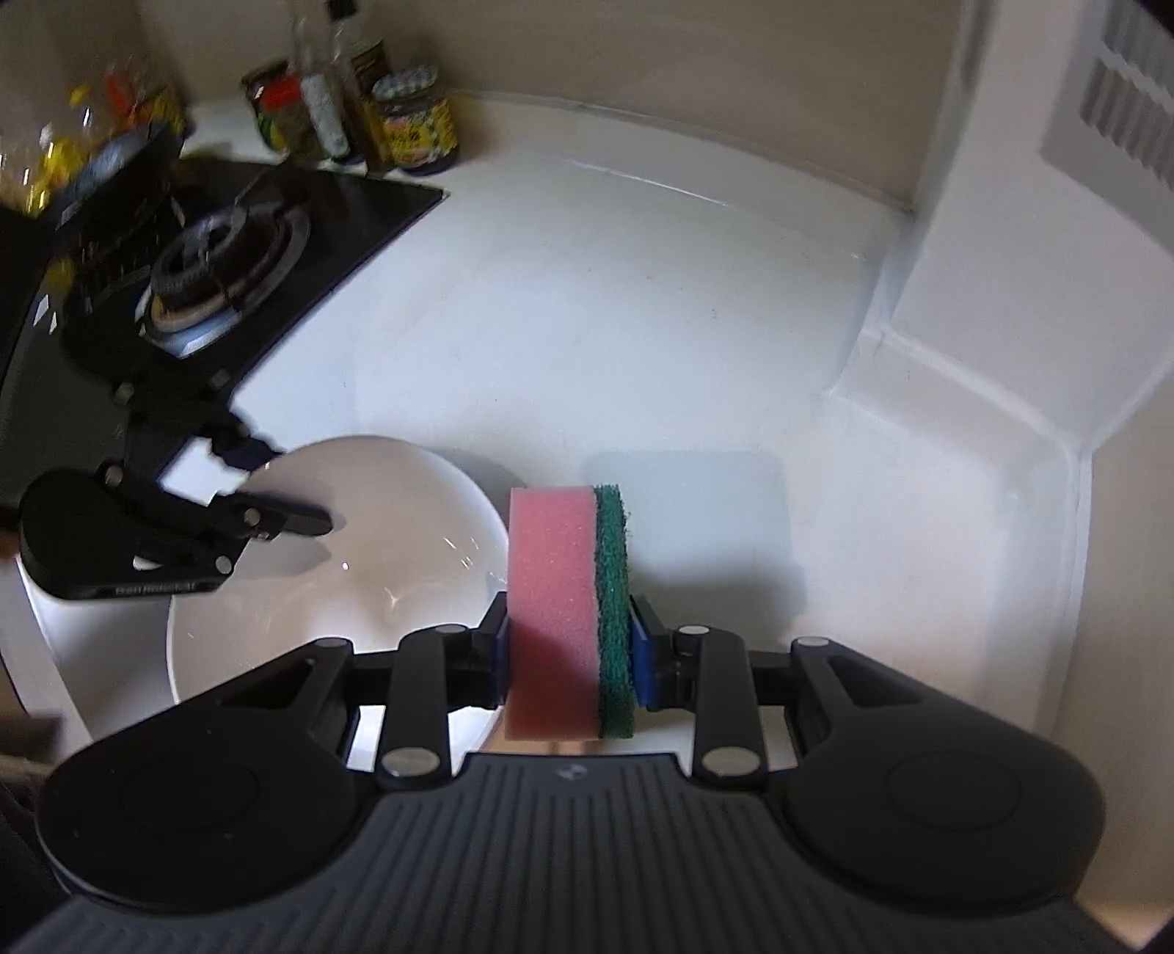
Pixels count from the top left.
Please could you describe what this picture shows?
A black gripper holds a pink and green sponge above a white counter, while another black gripper reaches to a white dish near a gas stove with jars and bottles behind it.
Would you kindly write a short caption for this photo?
Robot gripper at a kitchen counter
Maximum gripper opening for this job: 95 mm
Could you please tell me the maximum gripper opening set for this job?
95 mm
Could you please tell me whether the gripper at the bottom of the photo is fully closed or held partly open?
Partly open, around an object
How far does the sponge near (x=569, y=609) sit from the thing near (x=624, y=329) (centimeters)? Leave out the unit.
22.0
